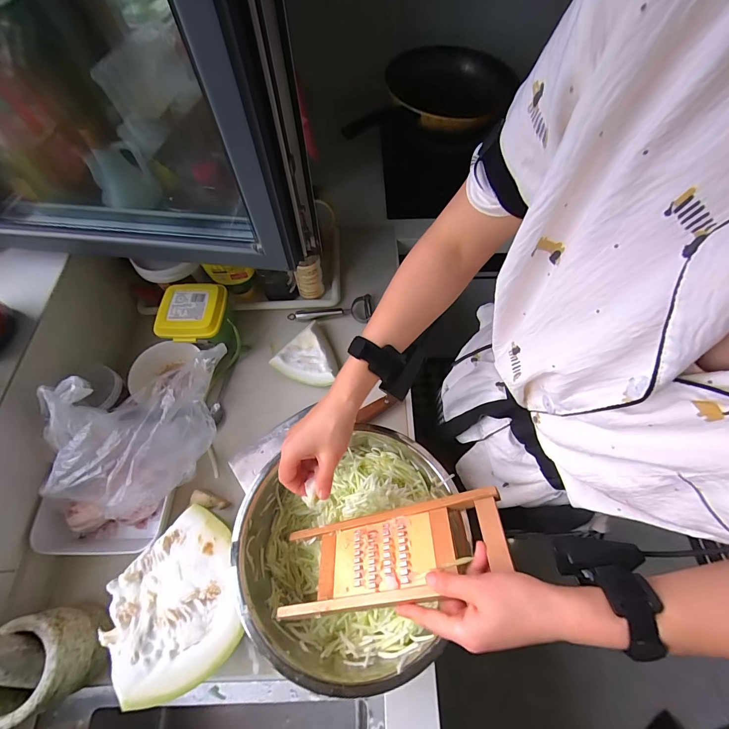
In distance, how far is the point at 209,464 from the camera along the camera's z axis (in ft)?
1.916

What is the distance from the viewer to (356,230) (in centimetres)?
85.7

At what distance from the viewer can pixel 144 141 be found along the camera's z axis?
0.729 meters

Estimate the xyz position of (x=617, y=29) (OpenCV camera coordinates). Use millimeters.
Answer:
(117, -154, 160)

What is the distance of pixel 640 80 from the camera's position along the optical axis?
16.6 centimetres

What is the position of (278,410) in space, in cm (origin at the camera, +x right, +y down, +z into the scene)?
(-15.6, 8.3, 63.1)

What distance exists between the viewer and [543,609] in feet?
0.920

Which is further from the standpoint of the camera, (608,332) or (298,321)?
(298,321)

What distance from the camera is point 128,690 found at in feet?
1.232

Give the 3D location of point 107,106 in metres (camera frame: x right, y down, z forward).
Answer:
(-0.493, -0.494, 0.664)

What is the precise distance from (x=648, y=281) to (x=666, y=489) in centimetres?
14.8

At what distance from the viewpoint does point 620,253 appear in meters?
0.201

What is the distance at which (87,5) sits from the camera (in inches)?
23.52

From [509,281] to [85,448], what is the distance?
0.516 meters

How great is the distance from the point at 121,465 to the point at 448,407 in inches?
18.07

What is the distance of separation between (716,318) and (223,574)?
0.515 m

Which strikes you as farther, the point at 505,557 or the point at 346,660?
the point at 346,660

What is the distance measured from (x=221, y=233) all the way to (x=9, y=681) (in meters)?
0.585

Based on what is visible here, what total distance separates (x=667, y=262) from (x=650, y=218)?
0.026 metres

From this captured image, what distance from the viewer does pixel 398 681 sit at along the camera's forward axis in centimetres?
37.3

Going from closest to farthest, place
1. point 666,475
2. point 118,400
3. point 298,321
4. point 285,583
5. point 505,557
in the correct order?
point 666,475 < point 505,557 < point 285,583 < point 118,400 < point 298,321

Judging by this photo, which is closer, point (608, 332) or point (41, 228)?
point (608, 332)

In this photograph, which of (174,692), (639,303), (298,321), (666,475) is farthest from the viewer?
(298,321)
